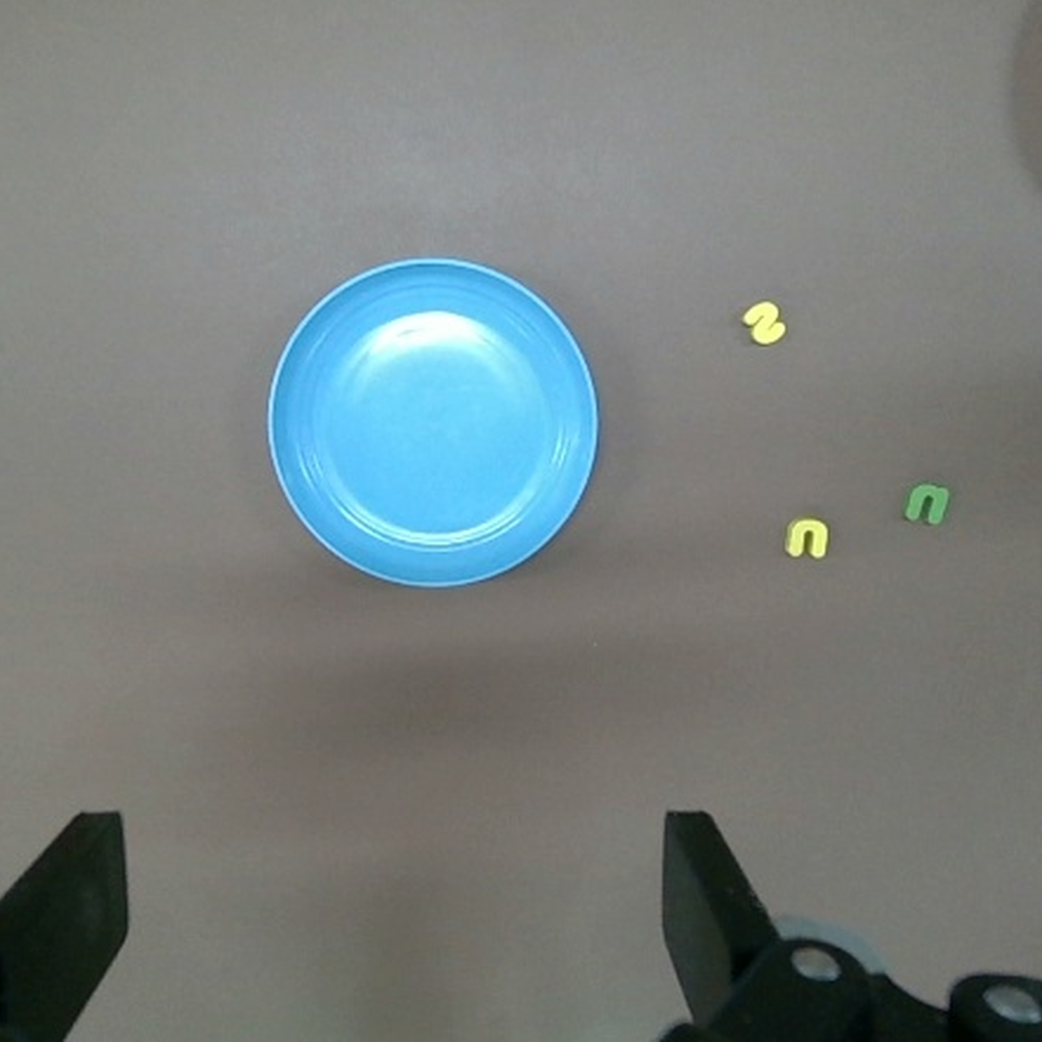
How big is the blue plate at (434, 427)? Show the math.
Physical size ≈ 19.6 cm
Edges: (269, 423), (595, 423)
Size in pixels = 595 - 269 = 326 px
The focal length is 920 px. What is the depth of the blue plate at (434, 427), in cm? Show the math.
Depth = focal length * physical size / size in pixels = 920 * 19.6 / 326 = 55.3 cm
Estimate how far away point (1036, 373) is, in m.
0.56
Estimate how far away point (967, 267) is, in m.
0.55
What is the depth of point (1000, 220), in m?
0.55
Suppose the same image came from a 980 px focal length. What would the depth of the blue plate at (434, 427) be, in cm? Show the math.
Depth = focal length * physical size / size in pixels = 980 * 19.6 / 326 = 58.9 cm
